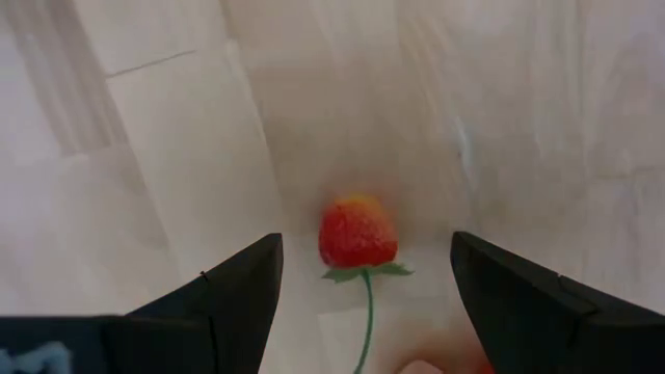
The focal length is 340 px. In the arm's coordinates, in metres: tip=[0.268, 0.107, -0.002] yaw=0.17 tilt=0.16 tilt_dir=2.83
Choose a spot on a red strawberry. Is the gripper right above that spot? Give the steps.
Red strawberry: at (357, 234)
Where the gripper would land: (366, 245)
Gap right in the picture ≈ -0.003 m
Gap up in the picture ≈ 0.008 m
Picture right, in the arm's axes = (cos(yaw), sin(yaw)) = (cos(0.17), sin(0.17)) = (0.986, 0.169)
Picture up, in the arm's axes = (-sin(yaw), cos(yaw)) = (-0.169, 0.986)
Move = gap right × picture right + gap up × picture up = -0.003 × (0.986, 0.169) + 0.008 × (-0.169, 0.986) = (-0.004, 0.007) m
Target = tip + move = (0.268, 0.107) + (-0.004, 0.007) = (0.264, 0.114) m
Distance to move = √((-0.004)² + 0.007²) = 0.008 m
Lined up (within 0.02 m)? 0.008 < 0.02, so yes
